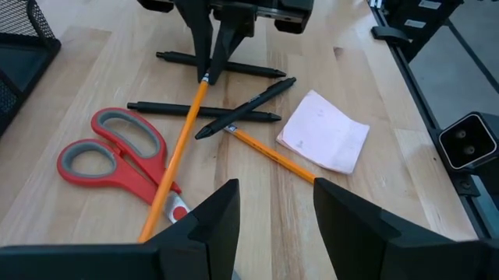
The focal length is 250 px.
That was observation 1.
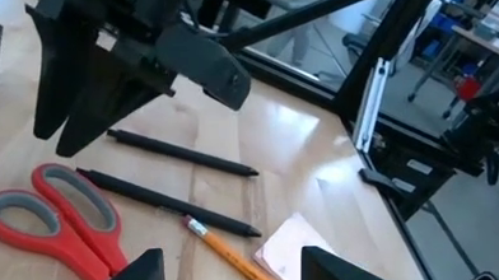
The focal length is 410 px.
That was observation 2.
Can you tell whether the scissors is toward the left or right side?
Left
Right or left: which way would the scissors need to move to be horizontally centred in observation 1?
Right
